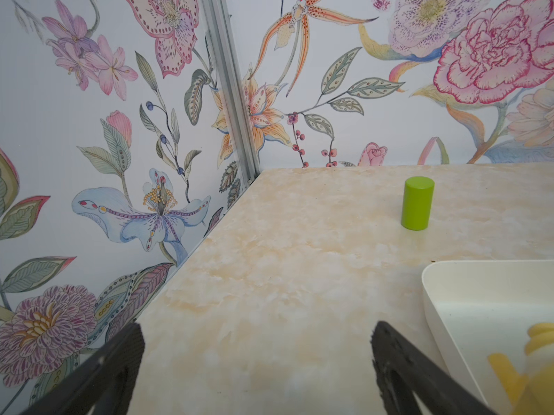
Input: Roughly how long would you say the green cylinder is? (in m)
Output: around 0.062 m
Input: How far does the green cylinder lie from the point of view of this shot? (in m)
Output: around 0.270 m
